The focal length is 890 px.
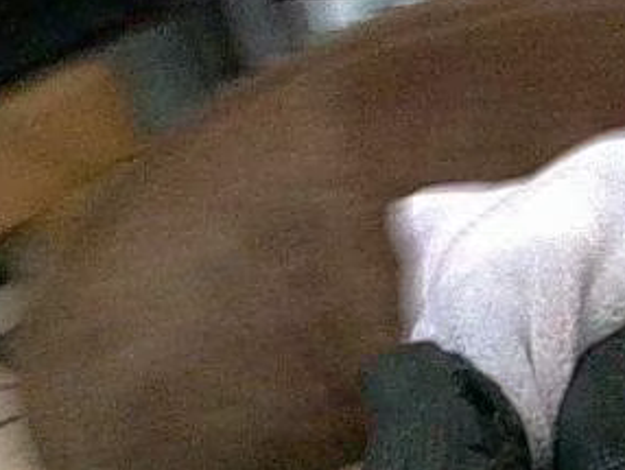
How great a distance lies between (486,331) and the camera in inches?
3.21

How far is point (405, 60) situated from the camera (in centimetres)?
76.0

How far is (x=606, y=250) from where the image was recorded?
0.087 metres

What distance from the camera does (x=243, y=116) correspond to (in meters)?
0.797

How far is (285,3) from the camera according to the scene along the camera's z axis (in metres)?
1.124

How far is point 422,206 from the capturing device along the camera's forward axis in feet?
0.418

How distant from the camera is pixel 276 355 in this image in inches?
29.81

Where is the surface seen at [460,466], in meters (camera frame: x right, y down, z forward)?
(0.011, 0.017, 0.064)

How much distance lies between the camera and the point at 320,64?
0.805 meters

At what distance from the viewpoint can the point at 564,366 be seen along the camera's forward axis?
0.078 m
